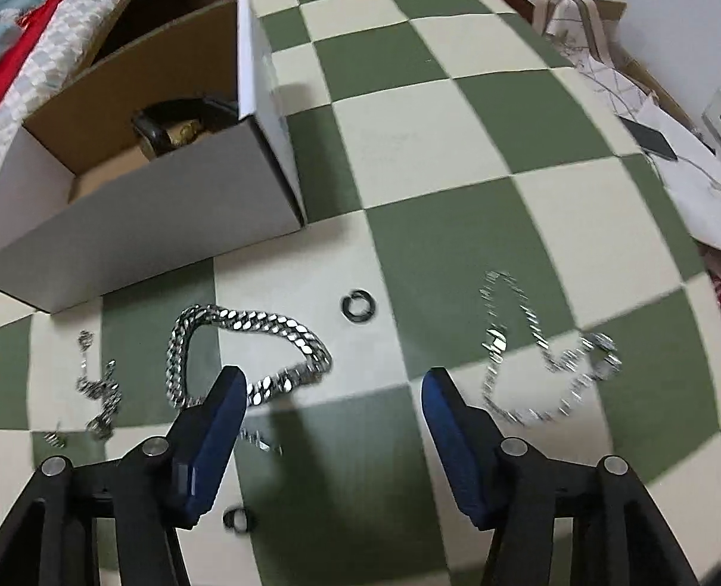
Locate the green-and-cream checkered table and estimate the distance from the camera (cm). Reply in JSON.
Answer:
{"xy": [455, 130], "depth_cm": 17.8}

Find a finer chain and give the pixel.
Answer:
(544,352)

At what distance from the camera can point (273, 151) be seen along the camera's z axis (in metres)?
0.121

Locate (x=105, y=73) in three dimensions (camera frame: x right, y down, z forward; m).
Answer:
(-0.152, -0.133, 0.152)

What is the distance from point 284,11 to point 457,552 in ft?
1.283

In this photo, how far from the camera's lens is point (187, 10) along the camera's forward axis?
1.196 m

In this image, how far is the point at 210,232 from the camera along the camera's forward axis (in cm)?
15.0

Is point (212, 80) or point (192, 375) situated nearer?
point (192, 375)

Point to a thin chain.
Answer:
[97,387]

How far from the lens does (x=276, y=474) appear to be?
0.132 meters

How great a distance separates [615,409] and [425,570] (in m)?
0.101

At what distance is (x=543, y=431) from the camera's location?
12.5 centimetres

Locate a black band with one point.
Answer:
(184, 112)

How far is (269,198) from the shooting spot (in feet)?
0.462

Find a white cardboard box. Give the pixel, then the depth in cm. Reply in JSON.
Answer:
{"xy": [139, 227], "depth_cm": 13.1}

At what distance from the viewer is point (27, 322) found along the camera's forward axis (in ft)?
0.568

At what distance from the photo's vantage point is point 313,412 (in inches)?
5.48

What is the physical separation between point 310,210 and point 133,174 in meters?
0.085

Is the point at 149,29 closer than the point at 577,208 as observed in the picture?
No

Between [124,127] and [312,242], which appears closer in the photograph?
[312,242]

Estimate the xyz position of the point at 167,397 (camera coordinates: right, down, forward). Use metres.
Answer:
(-0.087, 0.049, 0.147)

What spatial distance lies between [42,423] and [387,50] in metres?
0.328

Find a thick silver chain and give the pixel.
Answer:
[264,321]
